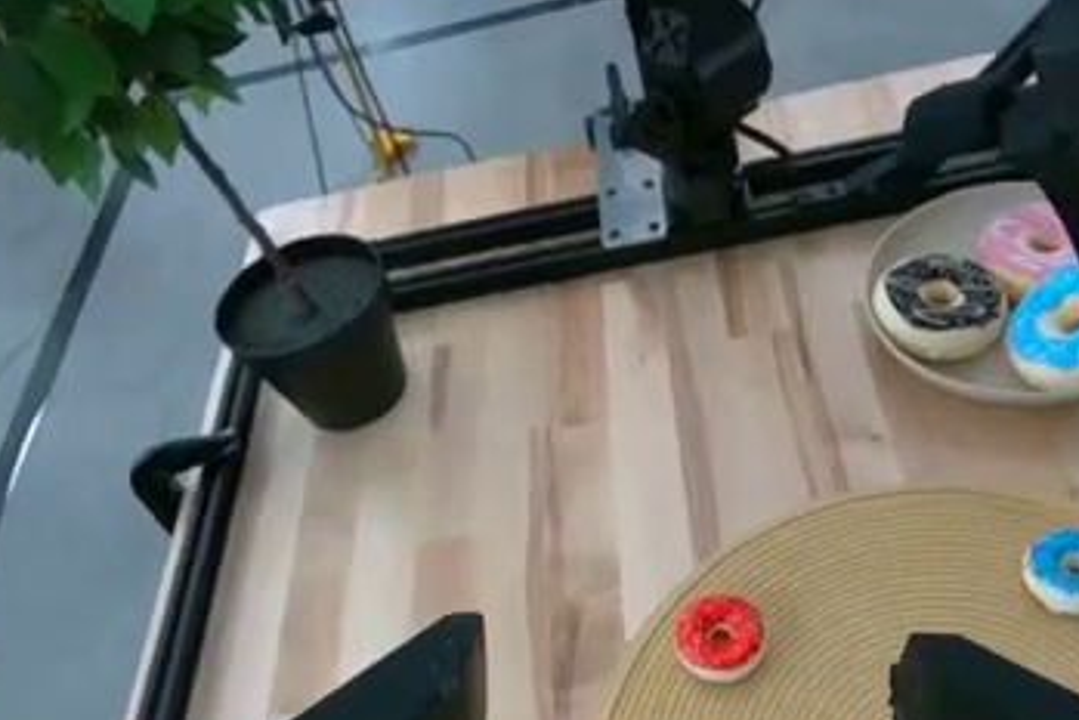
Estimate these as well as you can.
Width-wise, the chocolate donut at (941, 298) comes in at 7.8 centimeters.
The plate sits 68.6 centimeters from the camera.
